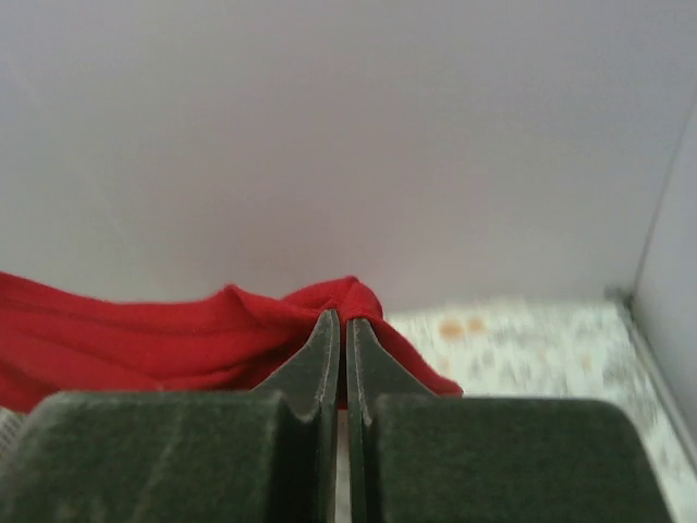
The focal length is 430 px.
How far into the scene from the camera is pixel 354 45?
19.16 inches

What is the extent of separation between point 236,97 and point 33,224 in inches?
18.14

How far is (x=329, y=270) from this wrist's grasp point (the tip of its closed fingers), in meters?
0.589

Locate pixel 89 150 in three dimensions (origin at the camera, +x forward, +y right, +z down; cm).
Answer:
(61.5, -37.6, -16.7)

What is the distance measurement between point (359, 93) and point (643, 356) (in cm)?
50.2

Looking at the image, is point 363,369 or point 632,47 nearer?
point 363,369

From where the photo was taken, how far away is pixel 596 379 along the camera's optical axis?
549 millimetres

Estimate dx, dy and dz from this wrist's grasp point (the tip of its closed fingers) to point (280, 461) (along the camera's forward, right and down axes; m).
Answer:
(-0.112, -0.005, -0.002)

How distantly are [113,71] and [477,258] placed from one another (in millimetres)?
576

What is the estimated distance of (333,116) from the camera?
0.548 m

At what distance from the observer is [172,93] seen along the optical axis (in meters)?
0.545

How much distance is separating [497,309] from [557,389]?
150mm

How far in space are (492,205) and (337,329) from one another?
1.806 feet

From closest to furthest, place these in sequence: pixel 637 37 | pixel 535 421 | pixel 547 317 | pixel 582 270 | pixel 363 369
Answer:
pixel 535 421
pixel 363 369
pixel 637 37
pixel 547 317
pixel 582 270

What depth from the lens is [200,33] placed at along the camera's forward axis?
49.3cm

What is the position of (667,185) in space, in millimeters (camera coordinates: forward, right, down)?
(559, 421, -106)

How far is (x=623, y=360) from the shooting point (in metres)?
0.560

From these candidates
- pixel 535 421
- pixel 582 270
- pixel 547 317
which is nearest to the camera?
pixel 535 421

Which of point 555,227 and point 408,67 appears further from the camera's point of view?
point 555,227

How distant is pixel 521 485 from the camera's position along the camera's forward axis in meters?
0.030

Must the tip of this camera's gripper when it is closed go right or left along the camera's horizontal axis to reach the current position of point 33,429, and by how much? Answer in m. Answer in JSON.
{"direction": "left", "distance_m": 0.023}

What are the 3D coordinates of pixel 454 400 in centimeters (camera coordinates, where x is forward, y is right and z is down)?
(3.4, 0.9, 1.1)

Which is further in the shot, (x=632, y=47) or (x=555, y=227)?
(x=555, y=227)

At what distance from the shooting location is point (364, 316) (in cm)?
13.7

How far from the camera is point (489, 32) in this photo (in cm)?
46.4

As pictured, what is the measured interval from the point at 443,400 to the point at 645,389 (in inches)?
24.74

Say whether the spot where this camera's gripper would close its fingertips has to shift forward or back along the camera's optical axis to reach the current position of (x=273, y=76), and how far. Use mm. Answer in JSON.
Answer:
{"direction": "forward", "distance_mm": 370}
